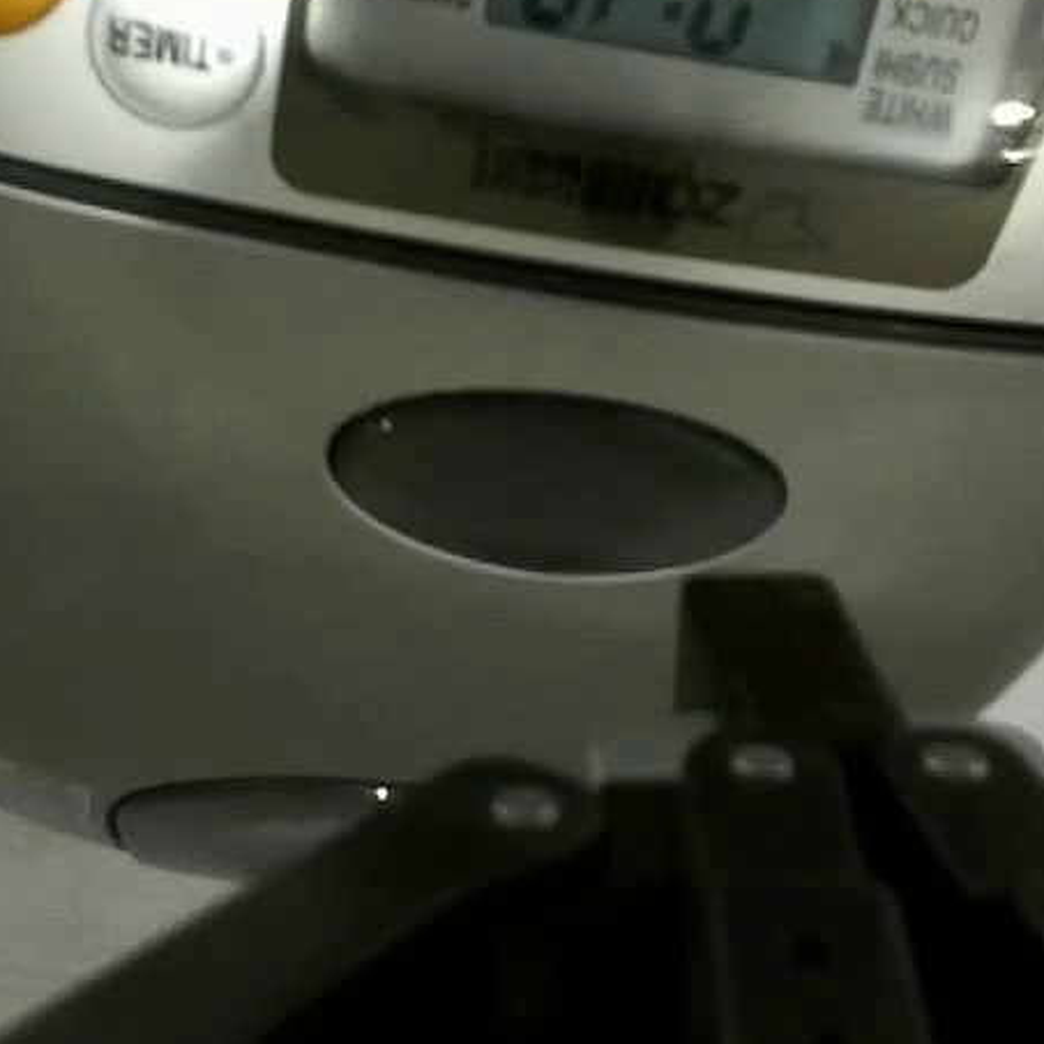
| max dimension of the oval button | 6.1 centimeters |
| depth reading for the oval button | 22.2 centimeters |
